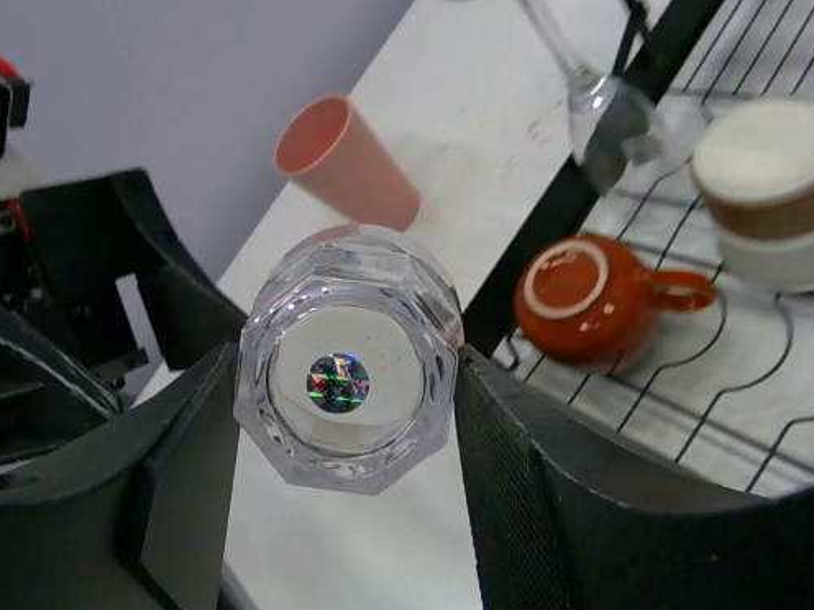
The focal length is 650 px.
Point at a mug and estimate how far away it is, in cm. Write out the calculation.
Location: (588, 305)
Edges: (586, 368), (632, 253)
Span in pixels = √((632 − 586)² + (368 − 253)²) = 124 px
True span ≈ 7.1 cm
Distance from the camera = focal length × true span ÷ span in pixels = 650 × 7.1 ÷ 124 = 37.2 cm
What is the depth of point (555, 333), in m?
0.37
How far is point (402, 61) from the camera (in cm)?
77.1
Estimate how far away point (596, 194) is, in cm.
45.9
